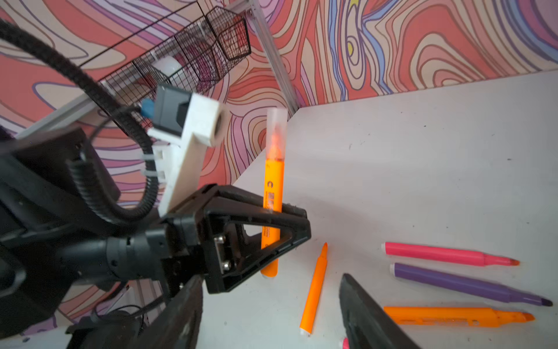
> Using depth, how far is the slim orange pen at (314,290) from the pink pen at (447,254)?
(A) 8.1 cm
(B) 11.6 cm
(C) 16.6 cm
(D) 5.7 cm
(C)
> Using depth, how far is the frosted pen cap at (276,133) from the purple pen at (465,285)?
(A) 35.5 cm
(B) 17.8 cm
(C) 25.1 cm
(C)
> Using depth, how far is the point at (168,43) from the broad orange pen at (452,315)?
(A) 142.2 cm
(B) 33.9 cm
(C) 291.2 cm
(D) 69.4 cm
(D)
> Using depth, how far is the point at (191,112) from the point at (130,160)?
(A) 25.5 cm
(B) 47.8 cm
(B)
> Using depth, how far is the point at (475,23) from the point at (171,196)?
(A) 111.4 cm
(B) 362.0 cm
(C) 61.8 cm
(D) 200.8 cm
(C)
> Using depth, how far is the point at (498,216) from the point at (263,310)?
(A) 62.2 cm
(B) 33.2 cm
(B)
